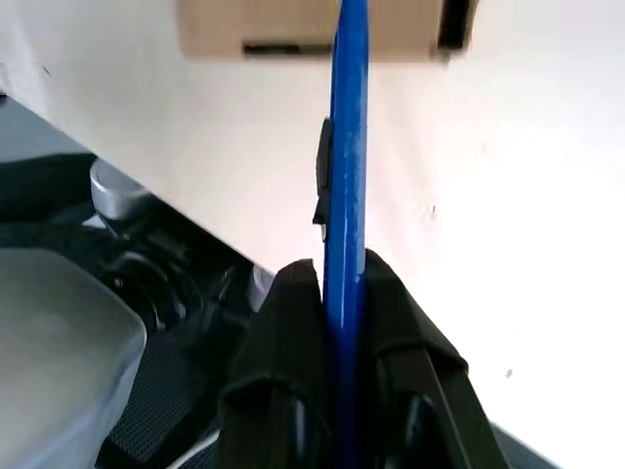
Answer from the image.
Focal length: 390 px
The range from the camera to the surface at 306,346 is 6.1 centimeters.
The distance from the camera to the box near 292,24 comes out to 12.2 centimeters.
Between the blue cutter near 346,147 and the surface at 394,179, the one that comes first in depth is the blue cutter near 346,147.
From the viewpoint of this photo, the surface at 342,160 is 7.5 centimeters away.
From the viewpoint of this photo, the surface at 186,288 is 35.2 centimeters away.
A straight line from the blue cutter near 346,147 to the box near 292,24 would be 6.9 centimeters long.
